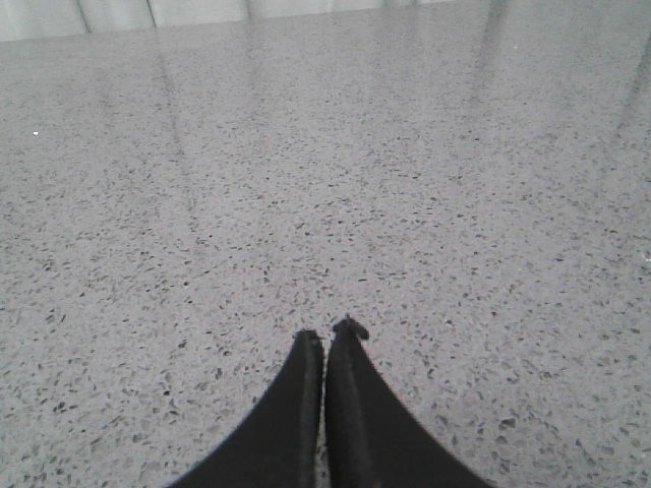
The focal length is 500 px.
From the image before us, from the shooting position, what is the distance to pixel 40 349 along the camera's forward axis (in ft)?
0.599

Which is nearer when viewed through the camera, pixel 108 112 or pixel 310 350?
pixel 310 350

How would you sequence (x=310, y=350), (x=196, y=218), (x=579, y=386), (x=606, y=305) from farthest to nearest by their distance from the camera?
(x=196, y=218), (x=606, y=305), (x=579, y=386), (x=310, y=350)

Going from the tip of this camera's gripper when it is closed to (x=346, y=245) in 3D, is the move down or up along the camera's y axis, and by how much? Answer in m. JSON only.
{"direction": "up", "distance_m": 0.023}

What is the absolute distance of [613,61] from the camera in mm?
398

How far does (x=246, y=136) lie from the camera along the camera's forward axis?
1.051ft

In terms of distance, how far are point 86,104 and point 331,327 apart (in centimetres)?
30.0

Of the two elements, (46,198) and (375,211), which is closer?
(375,211)

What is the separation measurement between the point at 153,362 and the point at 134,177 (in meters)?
0.141

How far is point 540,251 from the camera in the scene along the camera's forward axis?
0.212 meters

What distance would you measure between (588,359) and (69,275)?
203 millimetres

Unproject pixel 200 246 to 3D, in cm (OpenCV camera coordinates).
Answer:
(-5.7, 1.0, 22.7)

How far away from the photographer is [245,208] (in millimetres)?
251

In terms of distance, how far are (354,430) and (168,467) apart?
0.305 feet

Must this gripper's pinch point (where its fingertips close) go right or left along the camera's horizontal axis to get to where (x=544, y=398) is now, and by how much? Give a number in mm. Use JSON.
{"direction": "right", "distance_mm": 67}

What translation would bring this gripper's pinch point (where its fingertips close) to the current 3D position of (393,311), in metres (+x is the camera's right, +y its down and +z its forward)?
(0.025, 0.000, 0.071)

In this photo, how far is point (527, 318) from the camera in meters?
0.182

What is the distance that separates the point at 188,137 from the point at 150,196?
0.071 metres

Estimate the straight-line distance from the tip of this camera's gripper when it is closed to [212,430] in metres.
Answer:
0.057

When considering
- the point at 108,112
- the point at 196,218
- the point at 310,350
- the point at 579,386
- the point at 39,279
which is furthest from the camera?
the point at 108,112

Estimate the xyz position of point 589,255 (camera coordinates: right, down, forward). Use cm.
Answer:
(10.8, 1.3, 20.8)

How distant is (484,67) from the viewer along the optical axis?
1.323 ft

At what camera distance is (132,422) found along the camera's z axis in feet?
0.511

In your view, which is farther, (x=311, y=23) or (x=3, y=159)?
(x=311, y=23)

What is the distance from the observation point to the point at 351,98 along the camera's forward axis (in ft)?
1.204

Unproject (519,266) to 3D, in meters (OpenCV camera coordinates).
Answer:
(0.078, 0.017, 0.204)

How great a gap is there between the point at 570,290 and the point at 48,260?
0.219 meters
